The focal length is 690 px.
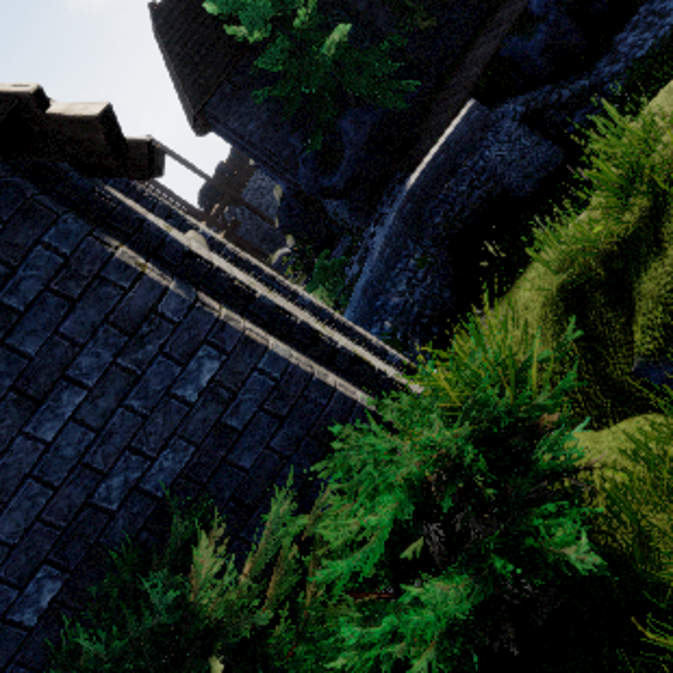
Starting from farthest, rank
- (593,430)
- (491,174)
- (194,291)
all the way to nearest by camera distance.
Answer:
1. (491,174)
2. (593,430)
3. (194,291)

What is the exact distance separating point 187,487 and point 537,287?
142 inches

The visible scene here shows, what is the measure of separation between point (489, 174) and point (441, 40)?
1077 cm

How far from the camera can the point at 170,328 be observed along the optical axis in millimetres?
4726

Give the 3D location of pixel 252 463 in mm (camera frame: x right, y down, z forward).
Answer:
(-506, 803, 5032)

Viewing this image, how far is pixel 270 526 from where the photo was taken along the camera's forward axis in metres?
3.72

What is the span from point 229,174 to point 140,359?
51870 millimetres

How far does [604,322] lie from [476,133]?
40.9 ft

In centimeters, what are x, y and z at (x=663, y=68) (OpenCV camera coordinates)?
(768, -632, 1461)

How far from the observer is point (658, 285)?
496 cm

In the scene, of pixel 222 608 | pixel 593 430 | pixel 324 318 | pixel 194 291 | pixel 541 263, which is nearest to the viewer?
pixel 222 608

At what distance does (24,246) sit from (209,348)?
3.99ft

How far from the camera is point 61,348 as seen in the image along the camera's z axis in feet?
15.2

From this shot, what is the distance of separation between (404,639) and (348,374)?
2.68m

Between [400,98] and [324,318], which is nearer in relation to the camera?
[324,318]

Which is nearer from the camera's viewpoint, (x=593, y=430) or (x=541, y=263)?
(x=593, y=430)

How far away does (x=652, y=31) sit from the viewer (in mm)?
16082

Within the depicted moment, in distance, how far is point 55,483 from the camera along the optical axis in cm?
480

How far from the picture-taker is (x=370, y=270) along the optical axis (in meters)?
16.1

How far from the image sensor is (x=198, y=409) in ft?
16.0

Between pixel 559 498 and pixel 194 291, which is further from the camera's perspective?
pixel 194 291

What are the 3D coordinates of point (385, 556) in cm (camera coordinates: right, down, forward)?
(28, 108, 373)

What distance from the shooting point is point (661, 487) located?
145 inches
